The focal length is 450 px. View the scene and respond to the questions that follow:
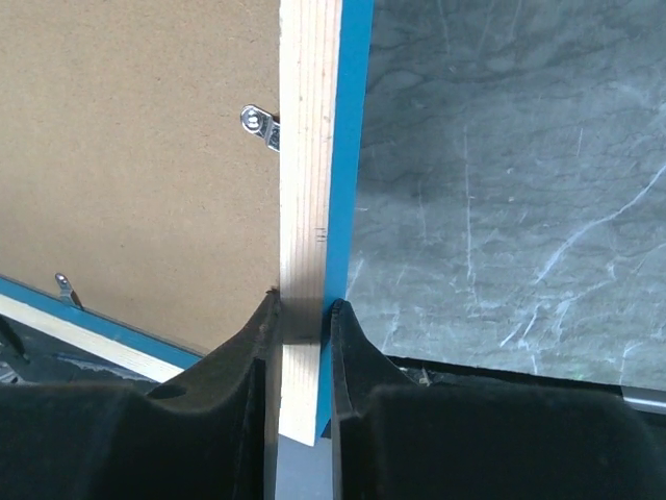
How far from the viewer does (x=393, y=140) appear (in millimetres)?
211

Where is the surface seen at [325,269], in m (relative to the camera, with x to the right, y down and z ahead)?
(-0.002, 0.005, 0.122)

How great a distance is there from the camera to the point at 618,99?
176 mm

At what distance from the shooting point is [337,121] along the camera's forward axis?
102 millimetres

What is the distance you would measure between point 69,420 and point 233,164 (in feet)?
0.36

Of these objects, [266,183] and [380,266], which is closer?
[266,183]

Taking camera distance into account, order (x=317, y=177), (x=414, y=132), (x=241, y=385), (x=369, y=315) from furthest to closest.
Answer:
(x=369, y=315) > (x=414, y=132) > (x=317, y=177) > (x=241, y=385)

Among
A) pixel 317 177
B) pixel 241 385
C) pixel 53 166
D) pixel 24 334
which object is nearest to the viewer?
pixel 241 385

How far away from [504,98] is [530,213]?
0.194ft

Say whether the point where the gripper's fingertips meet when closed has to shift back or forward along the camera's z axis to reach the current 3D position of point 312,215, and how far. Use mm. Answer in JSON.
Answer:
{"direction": "back", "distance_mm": 36}

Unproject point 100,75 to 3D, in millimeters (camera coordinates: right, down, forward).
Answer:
(-73, -55, 139)

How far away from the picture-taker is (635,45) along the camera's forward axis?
163mm

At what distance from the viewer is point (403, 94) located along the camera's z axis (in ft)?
0.65

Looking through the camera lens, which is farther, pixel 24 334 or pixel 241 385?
pixel 24 334

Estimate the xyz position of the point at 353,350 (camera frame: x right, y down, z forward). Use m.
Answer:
(0.004, 0.021, 0.096)

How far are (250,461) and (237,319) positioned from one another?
0.292ft

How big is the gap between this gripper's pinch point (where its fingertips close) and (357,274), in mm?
126

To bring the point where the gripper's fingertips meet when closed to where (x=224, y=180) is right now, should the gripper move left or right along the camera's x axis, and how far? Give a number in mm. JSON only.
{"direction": "left", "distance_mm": 26}

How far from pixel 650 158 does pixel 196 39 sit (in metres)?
0.18

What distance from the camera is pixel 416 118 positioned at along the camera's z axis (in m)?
0.20

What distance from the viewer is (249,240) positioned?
0.14 meters

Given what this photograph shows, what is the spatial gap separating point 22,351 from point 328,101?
0.51 m

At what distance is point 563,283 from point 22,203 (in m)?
0.26

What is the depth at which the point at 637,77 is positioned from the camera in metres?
0.17

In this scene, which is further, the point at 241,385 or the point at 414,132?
the point at 414,132

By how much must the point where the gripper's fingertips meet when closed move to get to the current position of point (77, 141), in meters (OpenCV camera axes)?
(-0.082, -0.056, 0.007)

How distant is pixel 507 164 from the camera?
205 millimetres
